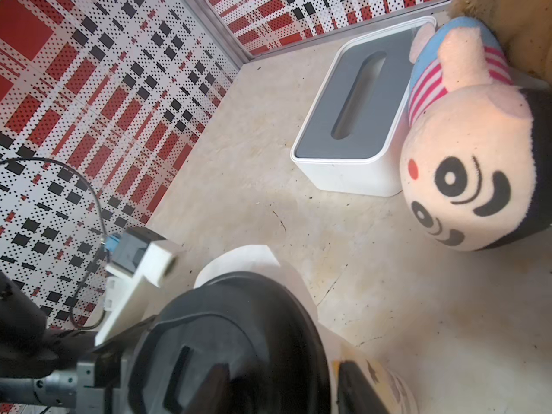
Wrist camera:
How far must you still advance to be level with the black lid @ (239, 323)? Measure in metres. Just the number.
0.014
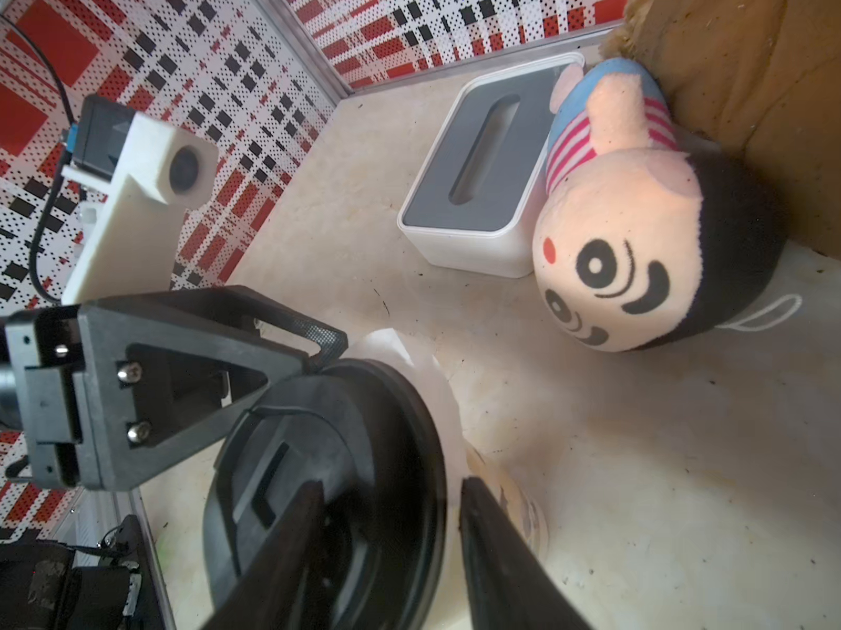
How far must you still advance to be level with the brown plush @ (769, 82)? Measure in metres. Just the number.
0.137
